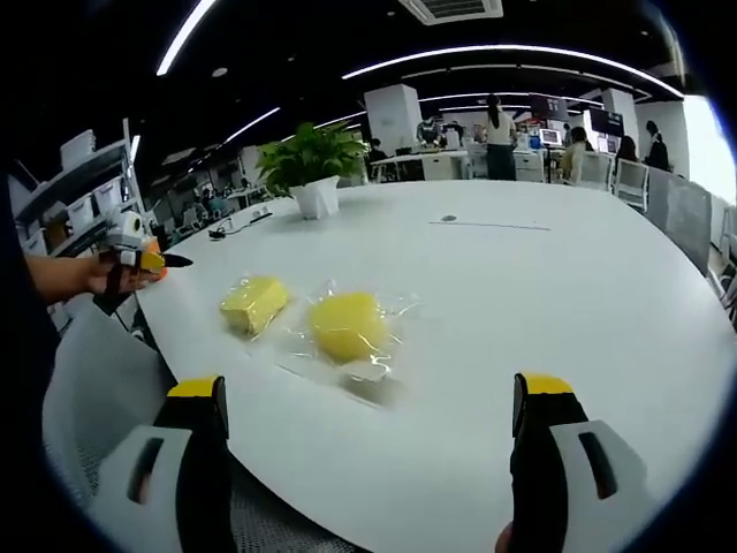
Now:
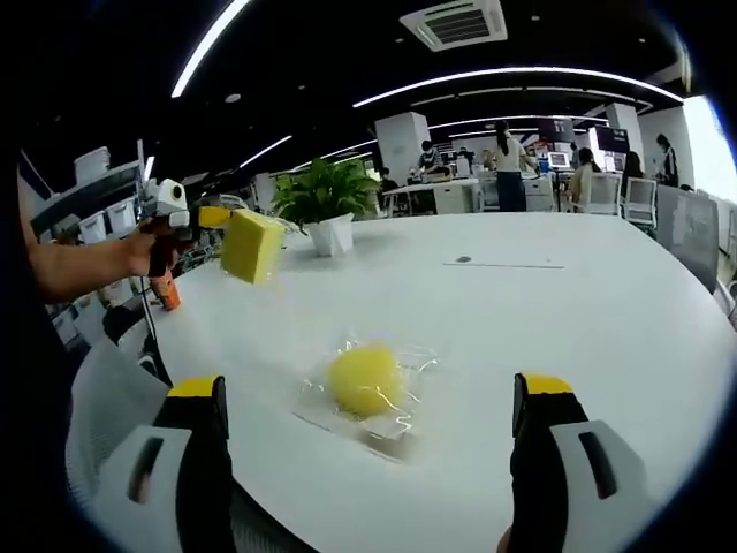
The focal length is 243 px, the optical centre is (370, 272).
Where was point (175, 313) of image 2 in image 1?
[162, 282]
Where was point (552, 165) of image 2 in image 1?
[543, 141]
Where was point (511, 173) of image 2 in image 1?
[502, 146]
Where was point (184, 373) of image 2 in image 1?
[171, 336]
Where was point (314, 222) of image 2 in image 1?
[300, 185]
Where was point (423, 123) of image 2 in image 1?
[413, 96]
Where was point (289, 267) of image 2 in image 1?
[275, 230]
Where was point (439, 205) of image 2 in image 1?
[427, 175]
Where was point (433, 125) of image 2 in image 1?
[424, 97]
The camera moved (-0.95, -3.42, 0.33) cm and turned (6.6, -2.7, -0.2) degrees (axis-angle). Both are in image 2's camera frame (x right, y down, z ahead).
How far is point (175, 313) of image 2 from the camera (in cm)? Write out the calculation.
Same point in image 1: (162, 282)
Lens distortion: too large to triangulate
Depth by eye ≈ 64.1 cm
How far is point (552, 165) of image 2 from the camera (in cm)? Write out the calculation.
Same point in image 1: (543, 141)
Lens distortion: too large to triangulate
Depth by eye ≈ 222.8 cm
